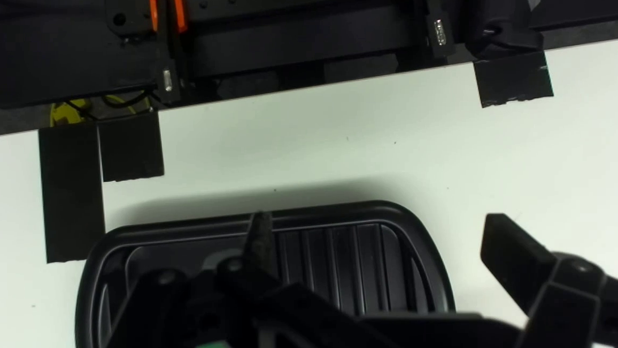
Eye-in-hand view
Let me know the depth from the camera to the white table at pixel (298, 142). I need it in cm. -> approx. 29.6 cm
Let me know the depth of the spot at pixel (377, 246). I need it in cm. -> approx. 28.6 cm
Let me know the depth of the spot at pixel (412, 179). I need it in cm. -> approx. 28.9 cm
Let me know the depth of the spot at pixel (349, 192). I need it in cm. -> approx. 29.2 cm
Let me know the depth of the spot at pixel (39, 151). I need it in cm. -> approx. 31.2 cm
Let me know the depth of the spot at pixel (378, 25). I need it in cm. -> approx. 33.8 cm
